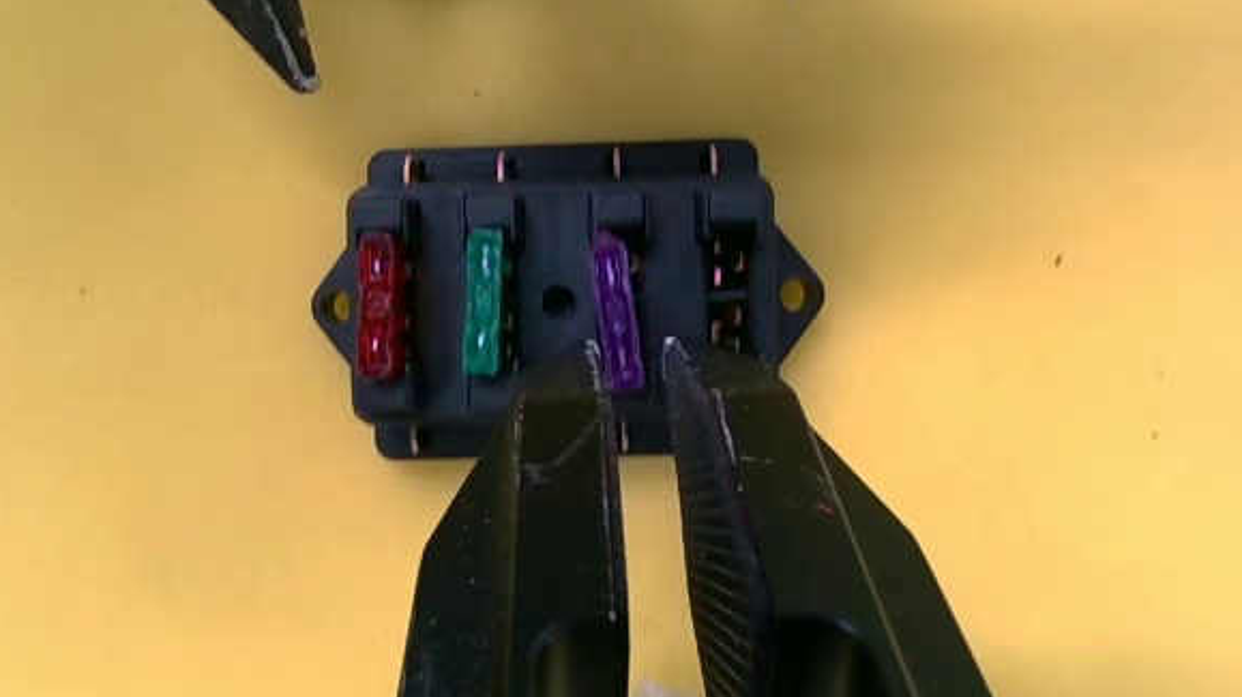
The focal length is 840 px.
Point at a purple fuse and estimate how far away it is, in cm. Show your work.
Pixel: (618, 335)
Edge pixels: (606, 231), (626, 391)
Apparent size = sqrt((626 - 606)**2 + (391 - 231)**2) = 161 px
Physical size ~ 2.5 cm
Distance from the camera = focal length * physical size / apparent size = 840 * 2.5 / 161 = 13.0 cm
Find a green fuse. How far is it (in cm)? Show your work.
Pixel: (485, 260)
Edge pixels: (482, 376), (488, 228)
Apparent size = sqrt((488 - 482)**2 + (376 - 228)**2) = 148 px
Physical size ~ 2.3 cm
Distance from the camera = focal length * physical size / apparent size = 840 * 2.3 / 148 = 13.1 cm
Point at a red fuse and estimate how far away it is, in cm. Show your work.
Pixel: (380, 339)
Edge pixels: (381, 232), (381, 378)
Apparent size = 378 - 232 = 146 px
Physical size ~ 2.3 cm
Distance from the camera = focal length * physical size / apparent size = 840 * 2.3 / 146 = 13.2 cm
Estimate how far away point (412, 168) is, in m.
0.142
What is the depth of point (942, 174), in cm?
14.5
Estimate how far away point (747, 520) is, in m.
0.065
